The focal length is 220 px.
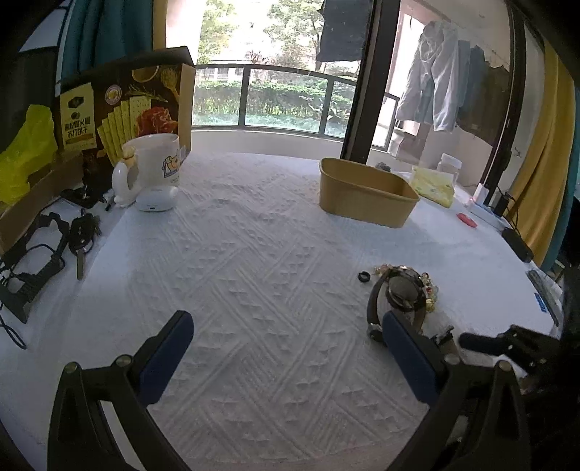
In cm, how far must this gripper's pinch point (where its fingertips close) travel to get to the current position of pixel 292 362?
5.4

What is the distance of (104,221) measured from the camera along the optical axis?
0.229m

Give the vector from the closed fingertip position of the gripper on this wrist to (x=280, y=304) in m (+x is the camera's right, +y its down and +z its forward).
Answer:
(-0.006, 0.014, 0.060)

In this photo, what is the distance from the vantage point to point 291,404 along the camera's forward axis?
0.124 meters

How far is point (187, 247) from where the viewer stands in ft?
0.733

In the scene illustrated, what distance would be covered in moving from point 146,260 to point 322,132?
2114 millimetres

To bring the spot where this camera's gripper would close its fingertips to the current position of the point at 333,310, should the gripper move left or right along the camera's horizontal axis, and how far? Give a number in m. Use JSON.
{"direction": "right", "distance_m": 0.042}

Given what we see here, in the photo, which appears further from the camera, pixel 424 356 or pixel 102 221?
pixel 102 221

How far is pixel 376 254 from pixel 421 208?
0.775 ft

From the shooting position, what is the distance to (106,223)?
9.00 inches

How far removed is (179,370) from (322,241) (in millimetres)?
207

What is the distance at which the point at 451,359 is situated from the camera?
60 mm

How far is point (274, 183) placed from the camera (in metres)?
0.378

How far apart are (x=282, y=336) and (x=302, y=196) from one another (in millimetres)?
242

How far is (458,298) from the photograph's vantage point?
0.218 meters

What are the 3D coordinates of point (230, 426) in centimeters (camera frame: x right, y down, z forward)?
(-3.6, 11.4, 10.4)

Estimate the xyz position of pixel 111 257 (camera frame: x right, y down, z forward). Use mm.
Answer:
(-193, 11, 190)

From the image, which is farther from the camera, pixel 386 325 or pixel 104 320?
pixel 104 320

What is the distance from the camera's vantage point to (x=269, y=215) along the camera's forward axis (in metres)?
0.294

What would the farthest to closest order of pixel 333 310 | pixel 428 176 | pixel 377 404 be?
pixel 428 176 → pixel 333 310 → pixel 377 404

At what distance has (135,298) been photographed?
0.533 ft

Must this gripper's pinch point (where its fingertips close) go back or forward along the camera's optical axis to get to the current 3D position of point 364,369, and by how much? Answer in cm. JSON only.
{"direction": "forward", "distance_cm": 1.9}

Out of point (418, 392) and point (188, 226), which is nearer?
point (418, 392)

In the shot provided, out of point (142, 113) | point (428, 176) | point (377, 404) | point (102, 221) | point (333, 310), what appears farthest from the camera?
point (428, 176)

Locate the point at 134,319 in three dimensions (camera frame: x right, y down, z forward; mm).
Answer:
(-128, 60, 147)

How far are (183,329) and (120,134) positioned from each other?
0.432m

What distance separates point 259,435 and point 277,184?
35.6 centimetres
